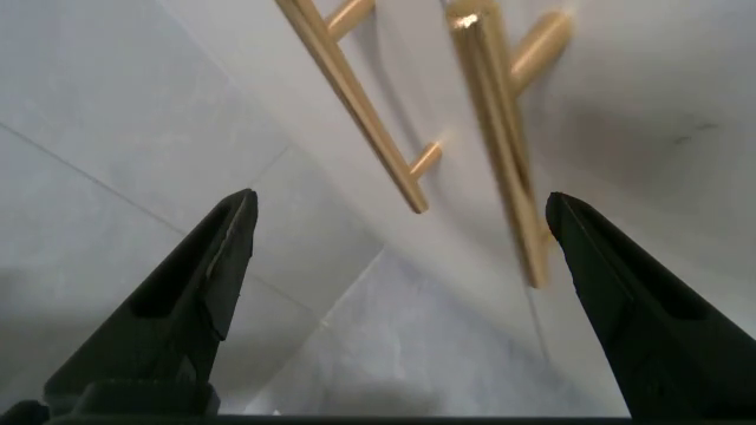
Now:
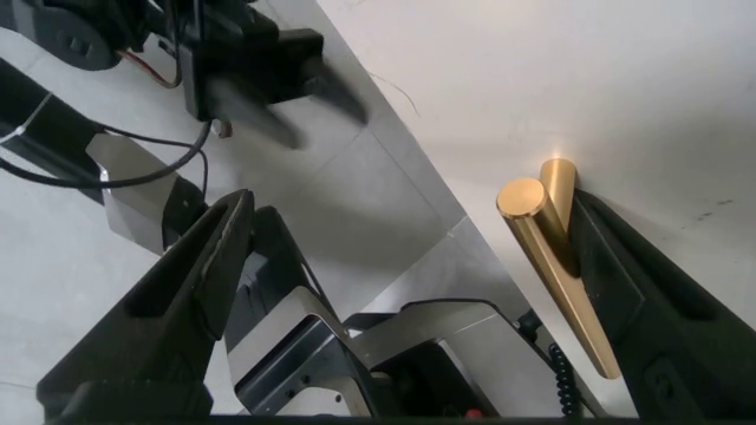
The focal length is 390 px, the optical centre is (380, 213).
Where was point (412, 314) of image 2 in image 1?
out of view
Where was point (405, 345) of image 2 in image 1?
out of view
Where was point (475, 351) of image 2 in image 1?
out of view
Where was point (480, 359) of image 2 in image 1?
out of view
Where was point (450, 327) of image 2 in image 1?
out of view
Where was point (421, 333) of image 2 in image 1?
out of view
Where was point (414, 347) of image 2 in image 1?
out of view
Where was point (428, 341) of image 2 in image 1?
out of view
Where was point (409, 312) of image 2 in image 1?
out of view
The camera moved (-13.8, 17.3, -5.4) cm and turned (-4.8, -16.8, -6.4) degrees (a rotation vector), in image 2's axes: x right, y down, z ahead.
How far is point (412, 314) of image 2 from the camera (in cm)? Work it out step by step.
In image 1: out of view, so can't triangulate
Depth ≈ 70.3 cm
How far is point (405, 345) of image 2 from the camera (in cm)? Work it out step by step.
In image 1: out of view, so can't triangulate
Depth ≈ 66.6 cm
